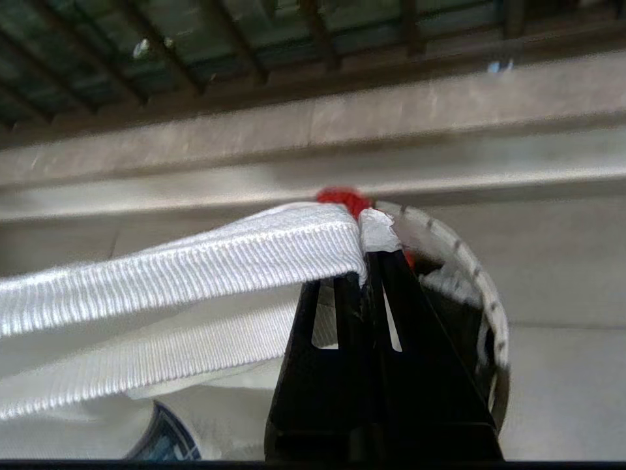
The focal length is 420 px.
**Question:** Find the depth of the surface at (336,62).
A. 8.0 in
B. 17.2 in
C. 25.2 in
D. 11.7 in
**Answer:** C. 25.2 in

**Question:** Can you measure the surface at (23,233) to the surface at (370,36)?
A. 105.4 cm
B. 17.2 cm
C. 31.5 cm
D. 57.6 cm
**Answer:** A. 105.4 cm

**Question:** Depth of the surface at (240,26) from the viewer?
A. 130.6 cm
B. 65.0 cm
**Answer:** B. 65.0 cm

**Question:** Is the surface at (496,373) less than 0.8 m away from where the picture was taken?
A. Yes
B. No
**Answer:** A. Yes

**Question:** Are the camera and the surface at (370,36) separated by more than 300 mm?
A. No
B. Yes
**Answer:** B. Yes

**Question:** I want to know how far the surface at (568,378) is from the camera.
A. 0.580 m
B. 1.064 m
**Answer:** A. 0.580 m

